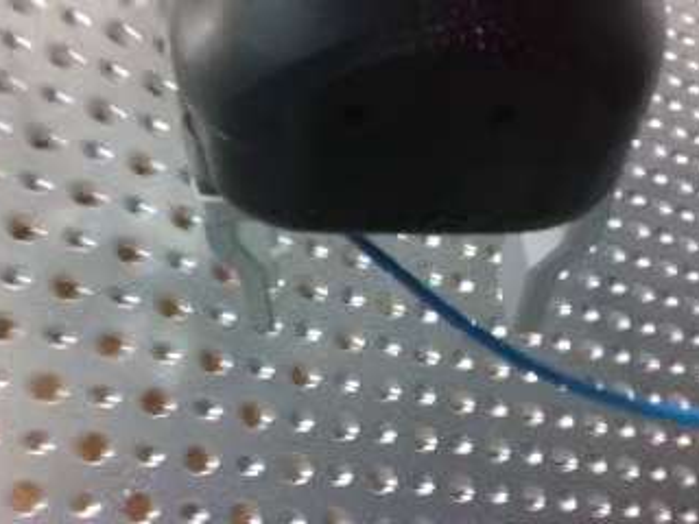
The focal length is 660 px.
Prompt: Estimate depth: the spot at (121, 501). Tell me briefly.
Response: From the viewpoint of this photo, the spot at (121, 501) is 17.6 centimeters away.

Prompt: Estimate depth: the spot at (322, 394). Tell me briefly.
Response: From the viewpoint of this photo, the spot at (322, 394) is 20.7 centimeters away.

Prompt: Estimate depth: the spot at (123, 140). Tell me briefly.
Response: From the viewpoint of this photo, the spot at (123, 140) is 20.5 centimeters away.

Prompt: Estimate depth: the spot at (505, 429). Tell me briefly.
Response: From the viewpoint of this photo, the spot at (505, 429) is 22.9 centimeters away.

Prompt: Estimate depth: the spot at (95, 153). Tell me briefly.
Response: From the viewpoint of this photo, the spot at (95, 153) is 20.2 centimeters away.

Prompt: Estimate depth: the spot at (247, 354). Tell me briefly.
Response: From the viewpoint of this photo, the spot at (247, 354) is 20.1 centimeters away.

